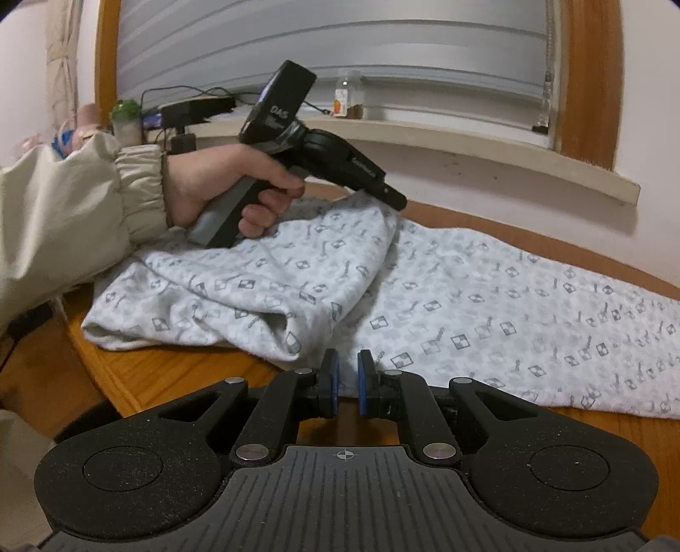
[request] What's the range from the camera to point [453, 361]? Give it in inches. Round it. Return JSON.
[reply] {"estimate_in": 7}
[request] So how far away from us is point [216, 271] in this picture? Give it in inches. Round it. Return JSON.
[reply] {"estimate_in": 8}
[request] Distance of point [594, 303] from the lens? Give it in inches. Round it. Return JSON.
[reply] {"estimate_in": 8}
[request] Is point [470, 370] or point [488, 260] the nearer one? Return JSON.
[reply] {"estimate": "point [470, 370]"}
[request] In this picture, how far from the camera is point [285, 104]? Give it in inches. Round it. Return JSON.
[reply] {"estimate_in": 9}
